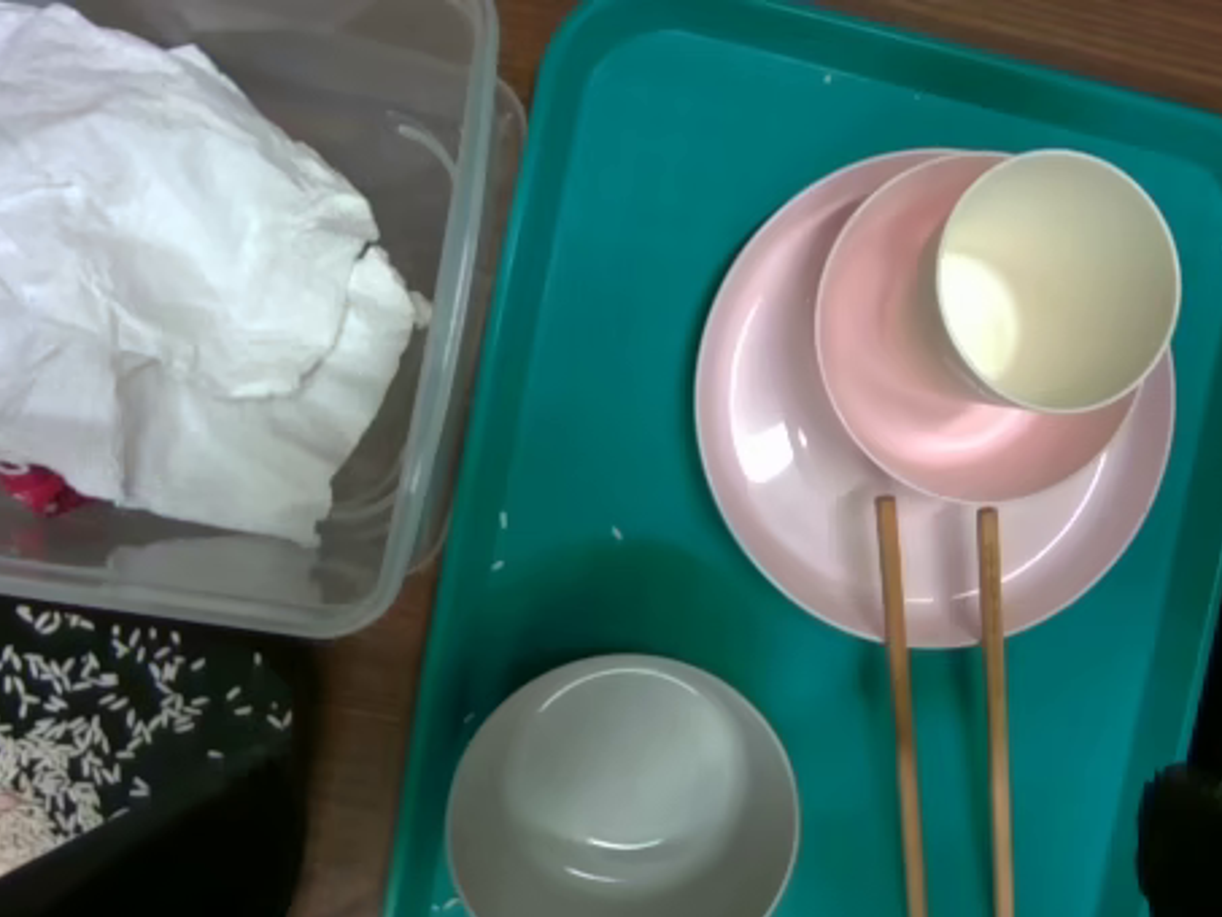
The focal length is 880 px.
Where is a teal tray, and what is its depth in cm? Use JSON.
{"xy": [713, 98], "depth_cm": 33.3}
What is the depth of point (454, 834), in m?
0.292
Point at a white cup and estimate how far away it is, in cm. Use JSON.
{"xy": [1056, 260], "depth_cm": 29.1}
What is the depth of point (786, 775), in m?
0.302
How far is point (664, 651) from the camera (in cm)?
34.2
